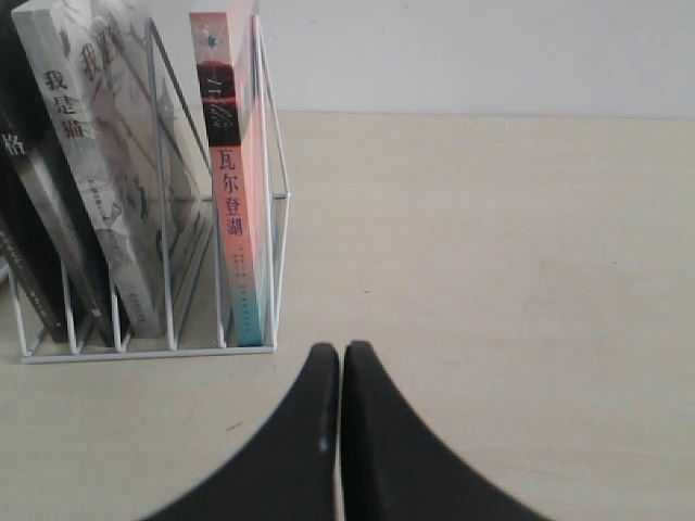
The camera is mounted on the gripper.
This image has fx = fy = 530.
(1) Where along the depth axis is the point at (298, 334), counting from the camera? Reply in plain English.
Solution: Judging by eye, the point at (298, 334) is 366 mm from the camera.
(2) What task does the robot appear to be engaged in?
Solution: The robot appears to be handling or arranging books in a rack.
(3) Given the point at (150, 100) and the red book seen at (235, 186), return the one farther from the camera. Reply in plain English.
Solution: Between the point at (150, 100) and the red book seen at (235, 186), the object deeper in the scene is the point at (150, 100).
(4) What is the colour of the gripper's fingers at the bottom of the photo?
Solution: The gripper's fingers are black.
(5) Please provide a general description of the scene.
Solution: A wire rack holding several upright books with Chinese text on their spines stands on the left side of a pale tabletop. The remainder of the surface is largely empty, with a plain light wall behind it. Two dark gripper fingers extend into view from the bottom edge.
(6) What depth does the camera see the point at (81, 207) at? Reply in plain English.
Solution: The estimated depth of the point at (81, 207) from the camera is 316 mm.
(7) Depth to the point at (189, 333), please. Reply in plain English.
Solution: The camera is separated from the point at (189, 333) by 369 mm.
